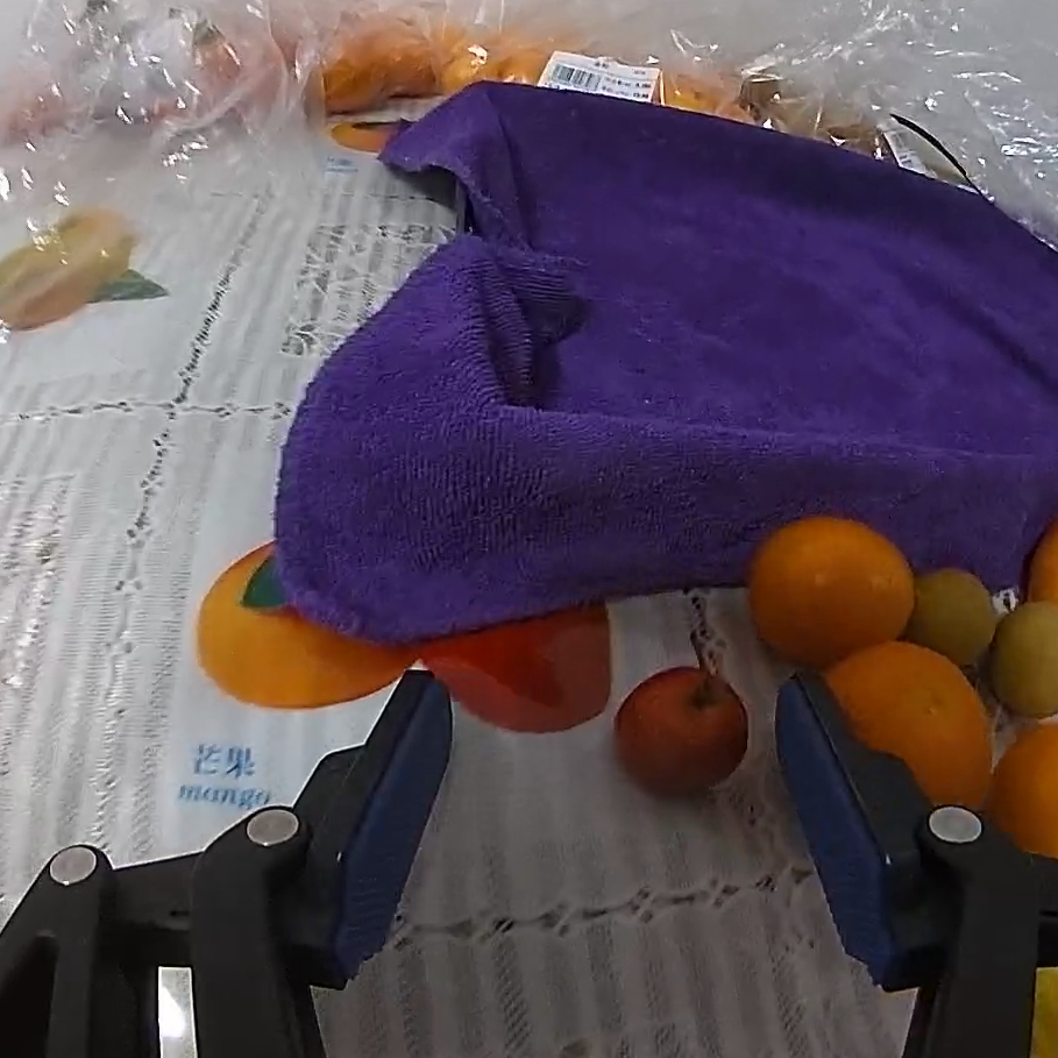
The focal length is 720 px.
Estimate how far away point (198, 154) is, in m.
0.210
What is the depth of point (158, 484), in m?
0.139
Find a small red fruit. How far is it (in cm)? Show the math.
Position in the image: (682, 728)
Edges: (620, 762), (742, 701)
Span in the image = sqrt((742 - 620)**2 + (762 - 701)**2) = 136 px
True span ~ 2.4 cm
Depth = focal length * true span / span in the image = 720 * 2.4 / 136 = 12.7 cm
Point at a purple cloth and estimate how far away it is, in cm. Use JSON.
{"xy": [688, 334], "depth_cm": 21.4}
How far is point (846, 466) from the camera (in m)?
0.144
